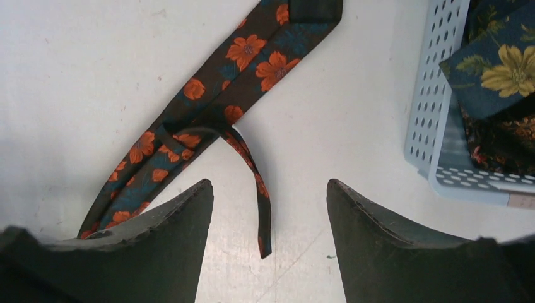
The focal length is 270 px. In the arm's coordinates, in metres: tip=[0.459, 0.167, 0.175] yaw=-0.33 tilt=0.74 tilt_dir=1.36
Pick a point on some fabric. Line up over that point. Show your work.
Fabric: pixel (284, 28)
Spot straight below the gripper: (286, 145)
Error right in the image ≈ -0.001 m
Error up in the image ≈ 0.124 m
Image right, in the arm's axes = (cos(yaw), sin(yaw)) = (cos(-0.33), sin(-0.33)) = (0.946, -0.324)
Image up, in the arm's axes = (-sin(yaw), cos(yaw)) = (0.324, 0.946)
Move = error right · image right + error up · image up = -0.001 · (0.946, -0.324) + 0.124 · (0.324, 0.946) = (0.039, 0.118) m
Target = tip + move = (0.459, 0.167) + (0.039, 0.118) = (0.498, 0.285) m
Distance to move = √(0.039² + 0.118²) = 0.124 m
Already lined up (within 0.02 m)? 0.124 ≥ 0.02, so no
